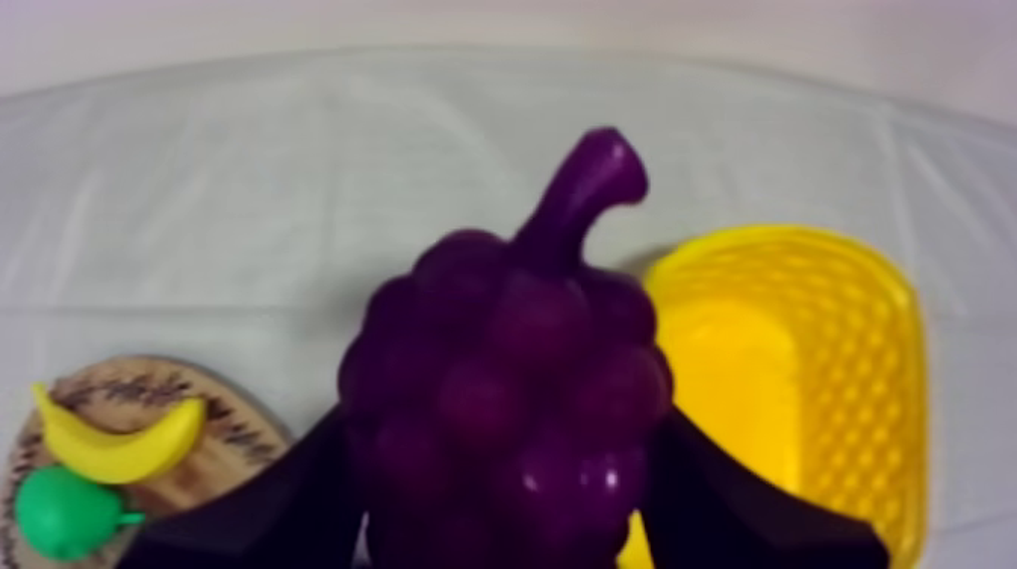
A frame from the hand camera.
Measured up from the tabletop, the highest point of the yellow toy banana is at 4 cm.
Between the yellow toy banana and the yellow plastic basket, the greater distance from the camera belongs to the yellow plastic basket.
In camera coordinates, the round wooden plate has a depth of 32 cm.
